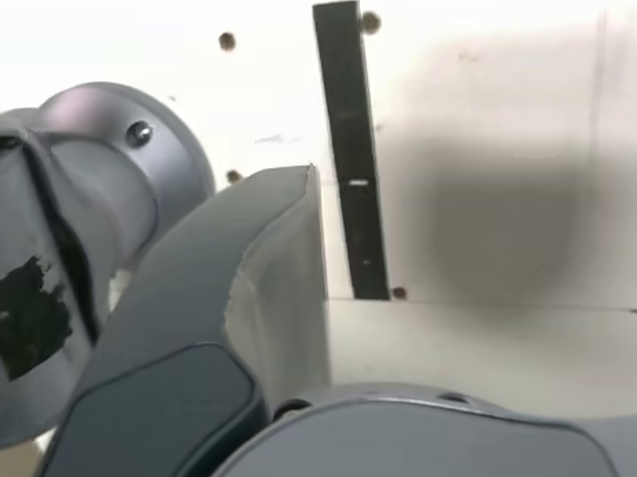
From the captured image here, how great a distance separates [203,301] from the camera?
0.081 metres

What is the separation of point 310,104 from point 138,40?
3.38 inches

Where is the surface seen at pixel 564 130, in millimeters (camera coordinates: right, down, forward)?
(102, -45, 222)

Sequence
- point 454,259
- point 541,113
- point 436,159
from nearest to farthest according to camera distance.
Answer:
point 541,113 → point 436,159 → point 454,259

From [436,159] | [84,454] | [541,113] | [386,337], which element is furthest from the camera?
[386,337]

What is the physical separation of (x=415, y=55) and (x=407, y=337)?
0.150 metres

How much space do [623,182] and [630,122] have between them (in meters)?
0.027

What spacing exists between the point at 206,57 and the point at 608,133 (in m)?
0.176

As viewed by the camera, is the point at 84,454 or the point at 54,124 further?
the point at 54,124

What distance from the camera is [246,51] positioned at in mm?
236

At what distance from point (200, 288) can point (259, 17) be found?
0.582 ft

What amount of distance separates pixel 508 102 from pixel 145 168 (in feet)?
0.544

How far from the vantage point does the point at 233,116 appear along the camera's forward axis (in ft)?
0.832

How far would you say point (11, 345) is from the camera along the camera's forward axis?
0.616 feet

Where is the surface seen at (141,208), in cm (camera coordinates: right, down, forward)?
(-8.3, -1.4, 25.0)

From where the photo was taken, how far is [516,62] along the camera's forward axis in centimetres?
21.3

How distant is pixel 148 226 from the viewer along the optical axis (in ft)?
0.851

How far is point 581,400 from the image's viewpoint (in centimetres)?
29.1

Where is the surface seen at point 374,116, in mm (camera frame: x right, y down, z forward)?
(25, -54, 238)

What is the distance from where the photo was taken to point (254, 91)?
0.245 m

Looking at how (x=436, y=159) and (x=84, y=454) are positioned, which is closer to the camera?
(x=84, y=454)

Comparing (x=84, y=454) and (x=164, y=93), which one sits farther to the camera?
(x=164, y=93)

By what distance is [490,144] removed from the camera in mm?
232
